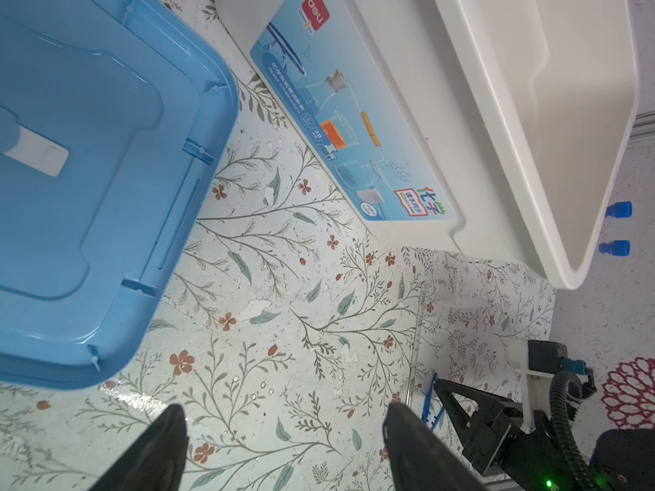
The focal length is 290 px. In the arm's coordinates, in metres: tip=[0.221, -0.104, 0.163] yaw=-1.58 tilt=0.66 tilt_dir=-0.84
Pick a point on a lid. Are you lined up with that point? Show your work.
Lid: pixel (35, 200)
Where the gripper would land if it went straight down: (185, 316)
Error right in the picture ≈ -0.090 m
Error up in the picture ≈ 0.080 m
Picture right, in the arm's axes = (cos(yaw), sin(yaw)) = (cos(-1.58), sin(-1.58)) = (-0.009, -1.000)
Picture up, in the arm's axes = (-sin(yaw), cos(yaw)) = (1.000, -0.009)
Move = error right × picture right + error up × picture up = -0.090 × (-0.009, -1.000) + 0.080 × (1.000, -0.009) = (0.081, 0.089) m
Goal = tip + move = (0.221, -0.104) + (0.081, 0.089) = (0.302, -0.015) m
Distance to move = √(0.081² + 0.089²) = 0.120 m
Lined up (within 0.02 m)? 0.120 ≥ 0.02, so no
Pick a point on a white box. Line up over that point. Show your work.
White box: pixel (562, 134)
Where the gripper would land if it went straight down: (185, 316)
Error right in the picture ≈ 0.331 m
Error up in the picture ≈ 0.154 m
Picture right, in the arm's axes = (cos(yaw), sin(yaw)) = (cos(-1.58), sin(-1.58)) = (-0.009, -1.000)
Picture up, in the arm's axes = (-sin(yaw), cos(yaw)) = (1.000, -0.009)
Move = error right × picture right + error up × picture up = 0.331 × (-0.009, -1.000) + 0.154 × (1.000, -0.009) = (0.151, -0.332) m
Goal = tip + move = (0.221, -0.104) + (0.151, -0.332) = (0.372, -0.436) m
Distance to move = √(0.151² + (-0.332)²) = 0.365 m
Already lined up (within 0.02 m)? 0.365 ≥ 0.02, so no
